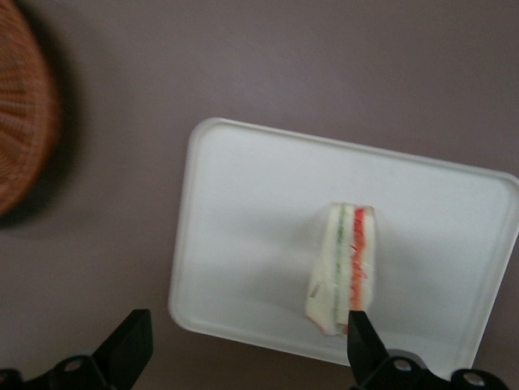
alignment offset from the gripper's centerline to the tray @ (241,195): left 2.9 cm, then up 2.9 cm
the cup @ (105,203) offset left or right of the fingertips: not found
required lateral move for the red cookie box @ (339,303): can't see any red cookie box
